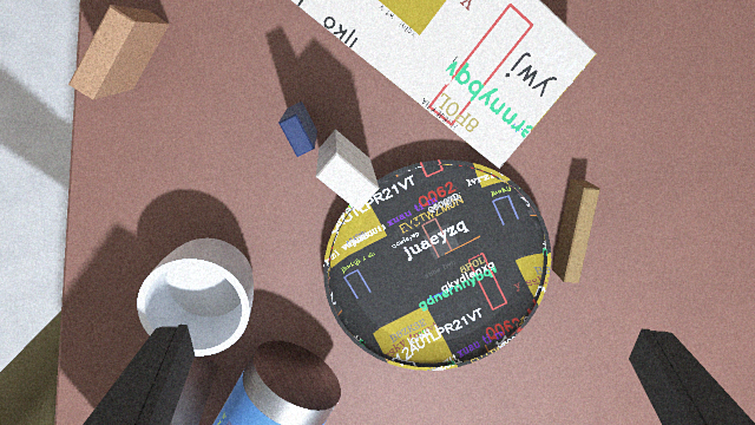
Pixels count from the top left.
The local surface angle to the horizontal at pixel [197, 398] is 90 degrees.
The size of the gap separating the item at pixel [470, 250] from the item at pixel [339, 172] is 0.7 centimeters.
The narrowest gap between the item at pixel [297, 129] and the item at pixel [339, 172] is 0.7 centimeters.
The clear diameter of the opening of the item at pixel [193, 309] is 5.3 centimeters.
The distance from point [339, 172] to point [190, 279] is 13.7 centimeters.
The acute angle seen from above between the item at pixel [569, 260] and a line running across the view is 85 degrees.
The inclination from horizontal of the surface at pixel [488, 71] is 0 degrees.
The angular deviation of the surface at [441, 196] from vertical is 90 degrees.
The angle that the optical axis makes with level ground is 71 degrees.
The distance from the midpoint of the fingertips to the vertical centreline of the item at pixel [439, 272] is 9.0 centimeters.
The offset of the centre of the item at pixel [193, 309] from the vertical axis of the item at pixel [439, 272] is 14.4 centimeters.
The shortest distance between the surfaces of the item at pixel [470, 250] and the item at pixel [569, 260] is 0.7 centimeters.
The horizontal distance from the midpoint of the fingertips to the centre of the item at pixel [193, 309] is 12.7 centimeters.
